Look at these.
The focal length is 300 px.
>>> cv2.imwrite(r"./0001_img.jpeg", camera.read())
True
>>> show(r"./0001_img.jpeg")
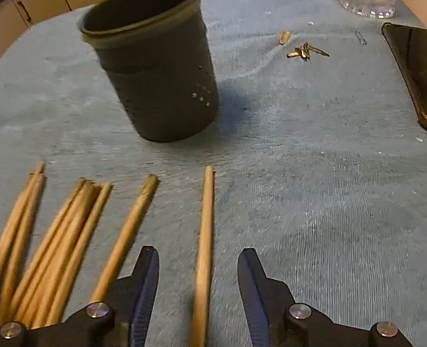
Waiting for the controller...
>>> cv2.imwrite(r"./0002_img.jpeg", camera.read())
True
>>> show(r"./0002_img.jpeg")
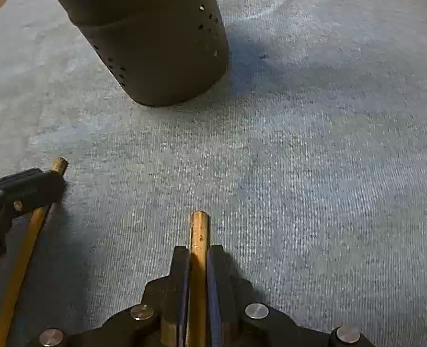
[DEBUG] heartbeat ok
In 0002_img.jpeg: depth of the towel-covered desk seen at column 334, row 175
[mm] about 131 mm
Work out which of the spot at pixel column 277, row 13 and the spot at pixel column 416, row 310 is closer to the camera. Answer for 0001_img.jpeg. the spot at pixel column 416, row 310
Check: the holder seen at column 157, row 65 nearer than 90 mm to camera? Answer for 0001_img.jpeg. no
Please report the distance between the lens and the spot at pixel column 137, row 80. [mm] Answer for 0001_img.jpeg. about 172 mm
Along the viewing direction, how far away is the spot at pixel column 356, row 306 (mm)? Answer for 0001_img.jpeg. about 133 mm
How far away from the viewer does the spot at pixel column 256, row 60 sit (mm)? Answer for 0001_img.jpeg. about 262 mm
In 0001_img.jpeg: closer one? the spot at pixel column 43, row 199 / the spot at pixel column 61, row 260 the spot at pixel column 61, row 260
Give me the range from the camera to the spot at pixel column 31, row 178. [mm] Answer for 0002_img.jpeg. about 140 mm
